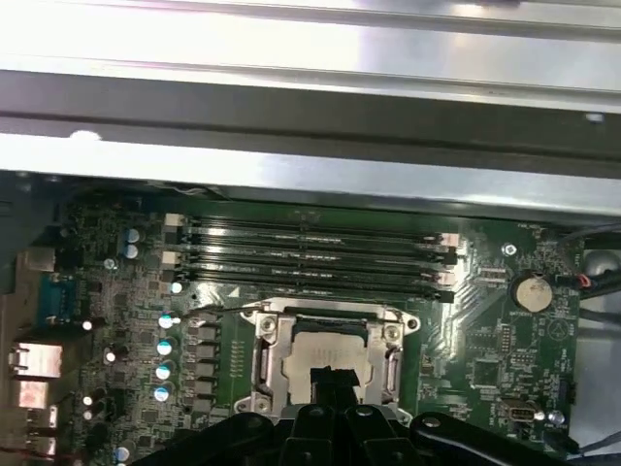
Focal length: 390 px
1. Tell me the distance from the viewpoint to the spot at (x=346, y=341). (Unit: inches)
8.4 inches
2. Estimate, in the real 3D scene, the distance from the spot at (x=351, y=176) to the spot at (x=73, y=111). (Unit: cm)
5.4 centimeters
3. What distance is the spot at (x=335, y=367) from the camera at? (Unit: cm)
21.4 centimeters
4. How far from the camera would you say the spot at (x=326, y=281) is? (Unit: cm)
22.1 centimeters
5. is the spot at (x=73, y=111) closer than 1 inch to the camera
no
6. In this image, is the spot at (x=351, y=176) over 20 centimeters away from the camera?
no
